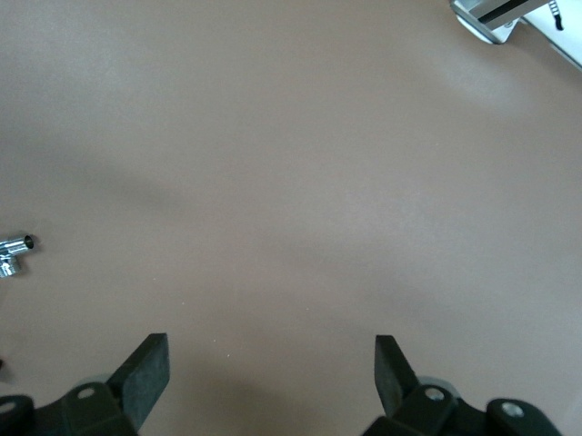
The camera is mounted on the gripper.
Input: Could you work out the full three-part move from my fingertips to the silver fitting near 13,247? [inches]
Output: left 10.6 inches, up 0.8 inches, forward 7.3 inches
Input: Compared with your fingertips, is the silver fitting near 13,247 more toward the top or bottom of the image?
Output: top
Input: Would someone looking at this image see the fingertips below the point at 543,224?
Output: yes
